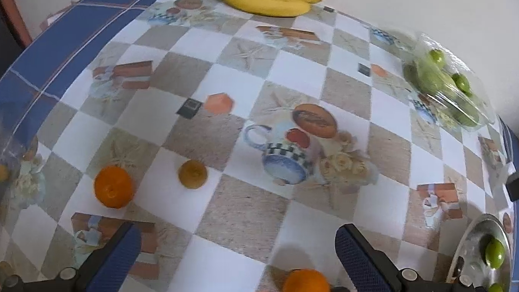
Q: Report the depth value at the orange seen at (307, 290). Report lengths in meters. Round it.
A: 0.15 m.
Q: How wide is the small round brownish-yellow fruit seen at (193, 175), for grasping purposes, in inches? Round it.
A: 1 in.
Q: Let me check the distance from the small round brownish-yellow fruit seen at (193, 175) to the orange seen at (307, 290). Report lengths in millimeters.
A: 129 mm.
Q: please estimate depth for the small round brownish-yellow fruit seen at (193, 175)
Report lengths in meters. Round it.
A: 0.19 m.
